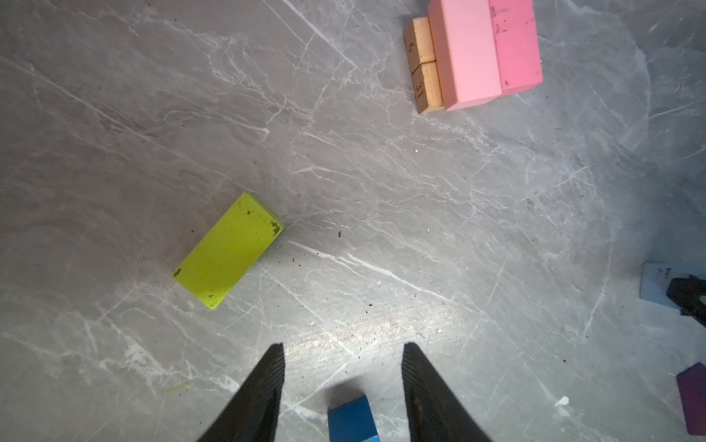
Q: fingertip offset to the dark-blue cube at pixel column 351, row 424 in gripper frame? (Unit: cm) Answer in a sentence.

Relative to the jaws and in their own frame, the dark-blue cube at pixel column 351, row 424 is 0.6cm right, 9.6cm down and 2.6cm forward.

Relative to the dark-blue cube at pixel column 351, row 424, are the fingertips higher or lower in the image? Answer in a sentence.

The fingertips are higher in the image.

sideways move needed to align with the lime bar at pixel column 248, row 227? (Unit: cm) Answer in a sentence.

The left-right offset of the lime bar with respect to the end effector is 5.4cm left.

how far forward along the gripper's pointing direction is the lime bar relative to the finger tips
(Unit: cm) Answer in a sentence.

Along where the gripper points, the separation between its tips and the lime bar is 6.5cm.

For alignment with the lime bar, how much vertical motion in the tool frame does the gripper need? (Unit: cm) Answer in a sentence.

Relative to where the jaws point in the wrist view, the lime bar is 1.8cm up.

